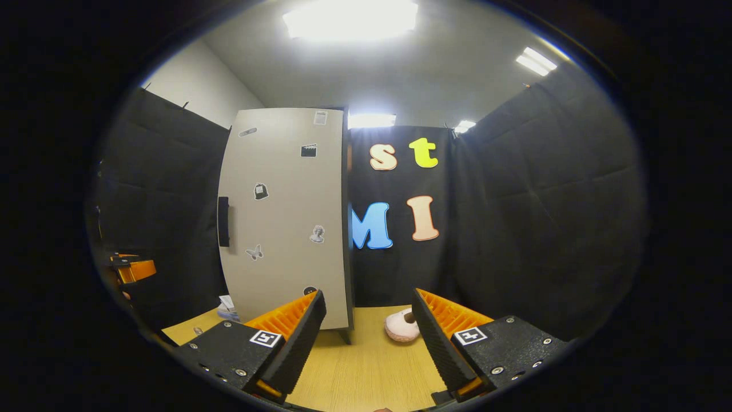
- Measure the door at column 286, row 217 to the point at column 402, row 327, straight line. (in cm) Round it.
- 55 cm.
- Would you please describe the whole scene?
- An open gripper with black and orange jaws reaches over a light wooden surface, where a soft-looking pink object lies. A pale panel with a dark handle and several stickers stands to the left, and black cloth covers the surrounding walls. Large colourful letters hang on the back curtain, and bright lights shine from the ceiling.
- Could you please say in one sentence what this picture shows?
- A fisheye view from a gripper shows a pale cabinet-like door with stickers beside a dark curtain decorated with colourful letters.
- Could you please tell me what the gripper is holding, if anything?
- Nothing; its jaws are open.
